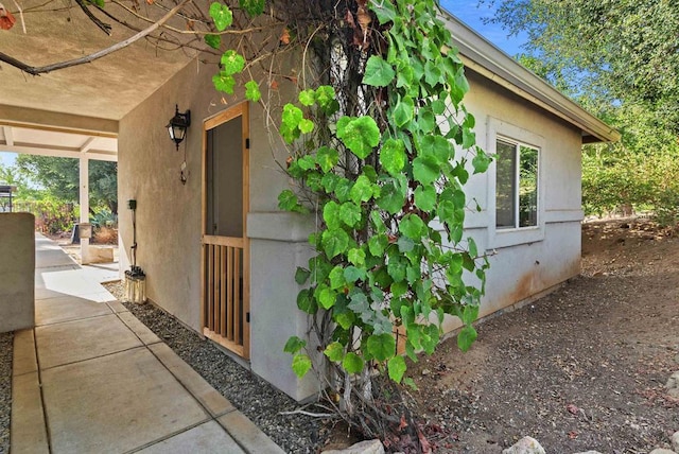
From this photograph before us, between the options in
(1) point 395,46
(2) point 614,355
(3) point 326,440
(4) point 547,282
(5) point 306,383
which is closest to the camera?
(1) point 395,46

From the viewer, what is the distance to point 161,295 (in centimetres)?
442

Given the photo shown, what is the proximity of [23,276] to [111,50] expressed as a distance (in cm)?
359

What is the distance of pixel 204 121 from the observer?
11.2ft

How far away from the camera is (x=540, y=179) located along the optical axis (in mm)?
5016

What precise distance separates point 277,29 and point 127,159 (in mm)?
4210

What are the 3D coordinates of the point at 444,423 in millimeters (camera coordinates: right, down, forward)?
(641, 1208, 2189)

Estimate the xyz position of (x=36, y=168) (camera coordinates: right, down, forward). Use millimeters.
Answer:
(-16904, -3286, 19906)

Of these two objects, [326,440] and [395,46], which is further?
[326,440]

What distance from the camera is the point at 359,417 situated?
202 cm

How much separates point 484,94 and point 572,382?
2885 mm

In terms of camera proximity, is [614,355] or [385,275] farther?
[614,355]

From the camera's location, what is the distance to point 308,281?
7.62 feet

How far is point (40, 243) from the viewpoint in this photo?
1252cm

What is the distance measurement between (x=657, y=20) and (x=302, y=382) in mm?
7983

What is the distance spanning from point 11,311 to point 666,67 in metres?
10.2

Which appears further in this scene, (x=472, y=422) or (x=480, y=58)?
(x=480, y=58)

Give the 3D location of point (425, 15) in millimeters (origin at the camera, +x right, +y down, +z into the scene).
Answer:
(447, -1093, 1843)

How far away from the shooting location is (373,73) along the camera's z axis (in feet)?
5.40

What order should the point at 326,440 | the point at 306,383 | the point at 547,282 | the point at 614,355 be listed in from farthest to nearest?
1. the point at 547,282
2. the point at 614,355
3. the point at 306,383
4. the point at 326,440

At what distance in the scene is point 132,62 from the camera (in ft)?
11.7

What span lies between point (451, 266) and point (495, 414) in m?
1.12

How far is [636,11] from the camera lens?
6207 millimetres
